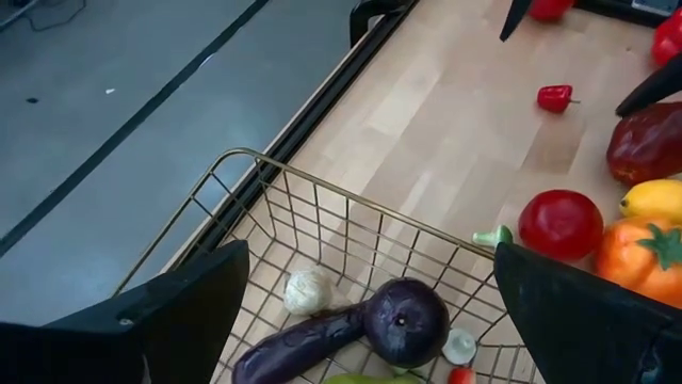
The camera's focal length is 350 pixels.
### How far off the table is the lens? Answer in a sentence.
The camera is 35.4 centimetres above the table.

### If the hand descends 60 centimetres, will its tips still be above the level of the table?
nope

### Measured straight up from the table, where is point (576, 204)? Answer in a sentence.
Relative to the table, the height of point (576, 204) is 5.9 centimetres.

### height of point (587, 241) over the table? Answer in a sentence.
Relative to the table, the height of point (587, 241) is 4.7 centimetres.

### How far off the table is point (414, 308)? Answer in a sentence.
Relative to the table, the height of point (414, 308) is 7.5 centimetres.

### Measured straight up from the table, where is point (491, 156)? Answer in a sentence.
Point (491, 156) is 0.0 centimetres above the table.

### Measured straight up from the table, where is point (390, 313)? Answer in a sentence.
Point (390, 313) is 7.4 centimetres above the table.

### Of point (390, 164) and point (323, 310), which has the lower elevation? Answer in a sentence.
Of point (390, 164) and point (323, 310), point (390, 164) is lower.

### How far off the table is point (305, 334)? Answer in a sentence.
Relative to the table, the height of point (305, 334) is 3.9 centimetres.

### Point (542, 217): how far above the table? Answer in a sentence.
Relative to the table, the height of point (542, 217) is 5.0 centimetres.

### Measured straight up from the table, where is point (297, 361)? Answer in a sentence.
Point (297, 361) is 3.7 centimetres above the table.

